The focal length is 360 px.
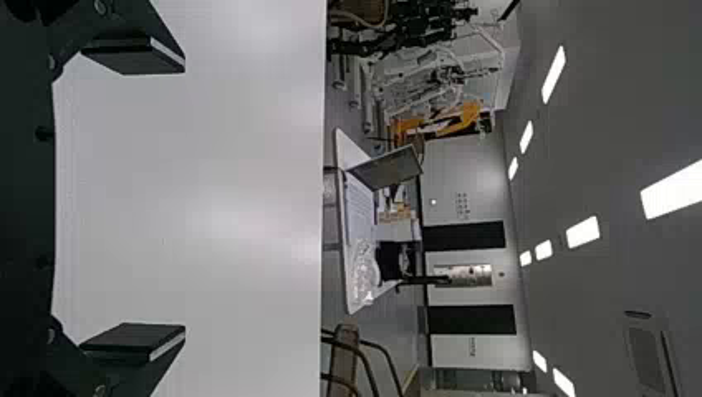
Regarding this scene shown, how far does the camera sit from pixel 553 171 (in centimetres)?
595.0

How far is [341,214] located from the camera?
113.3 cm

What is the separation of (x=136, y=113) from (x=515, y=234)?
32.816ft

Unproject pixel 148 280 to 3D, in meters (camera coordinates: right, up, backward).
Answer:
(-0.167, -0.067, -0.286)

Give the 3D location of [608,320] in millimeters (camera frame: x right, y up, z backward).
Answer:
(3037, -1490, -4298)

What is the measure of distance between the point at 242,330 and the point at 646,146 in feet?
12.833

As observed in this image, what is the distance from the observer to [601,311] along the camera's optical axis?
4468 mm

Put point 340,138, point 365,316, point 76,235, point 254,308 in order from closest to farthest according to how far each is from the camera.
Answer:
point 76,235 → point 254,308 → point 340,138 → point 365,316

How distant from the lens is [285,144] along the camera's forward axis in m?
0.548

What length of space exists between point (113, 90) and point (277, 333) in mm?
336

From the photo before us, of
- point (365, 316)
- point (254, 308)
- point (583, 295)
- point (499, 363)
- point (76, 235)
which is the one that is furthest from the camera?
point (499, 363)

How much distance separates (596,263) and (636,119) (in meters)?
2.031

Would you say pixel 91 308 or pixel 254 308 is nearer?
pixel 91 308

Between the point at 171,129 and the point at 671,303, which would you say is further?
the point at 671,303

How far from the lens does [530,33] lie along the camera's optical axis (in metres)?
6.495

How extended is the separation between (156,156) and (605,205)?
192.11 inches

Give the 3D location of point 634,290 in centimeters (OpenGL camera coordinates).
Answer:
(281.3, -94.7, -360.3)

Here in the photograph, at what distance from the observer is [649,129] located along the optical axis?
3.101 metres

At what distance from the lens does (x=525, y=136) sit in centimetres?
740.2

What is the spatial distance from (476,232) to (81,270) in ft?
32.503

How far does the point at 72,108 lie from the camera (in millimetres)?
239

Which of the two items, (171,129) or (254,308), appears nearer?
(171,129)

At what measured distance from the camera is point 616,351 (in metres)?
4.124
